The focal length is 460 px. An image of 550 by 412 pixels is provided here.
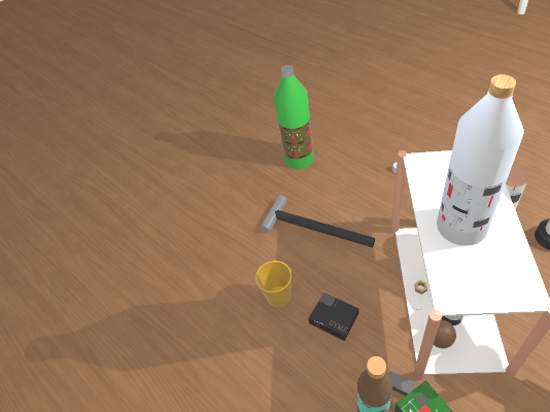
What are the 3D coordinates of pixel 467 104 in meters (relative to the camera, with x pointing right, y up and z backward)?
(0.604, 0.319, -1.415)

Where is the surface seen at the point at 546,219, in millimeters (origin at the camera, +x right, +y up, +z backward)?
(649, -33, -1071)

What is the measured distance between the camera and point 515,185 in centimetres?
104.2

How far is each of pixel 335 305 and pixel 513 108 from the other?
57.8cm

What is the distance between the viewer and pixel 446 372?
915 millimetres

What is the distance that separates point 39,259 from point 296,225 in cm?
68.8

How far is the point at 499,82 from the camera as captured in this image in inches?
22.76

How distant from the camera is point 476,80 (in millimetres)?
1481

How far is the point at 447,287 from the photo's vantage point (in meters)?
0.74

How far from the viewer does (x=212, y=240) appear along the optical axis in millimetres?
1214

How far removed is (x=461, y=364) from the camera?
3.019 feet

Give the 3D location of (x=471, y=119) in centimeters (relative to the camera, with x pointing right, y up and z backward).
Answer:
(27.1, 11.9, -62.2)

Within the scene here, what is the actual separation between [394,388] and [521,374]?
25.4cm

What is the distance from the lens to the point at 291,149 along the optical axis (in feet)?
4.20

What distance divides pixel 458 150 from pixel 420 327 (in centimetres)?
47.2

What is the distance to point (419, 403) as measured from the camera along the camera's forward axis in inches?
32.37

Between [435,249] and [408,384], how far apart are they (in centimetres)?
29.4

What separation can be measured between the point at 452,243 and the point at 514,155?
0.700 ft
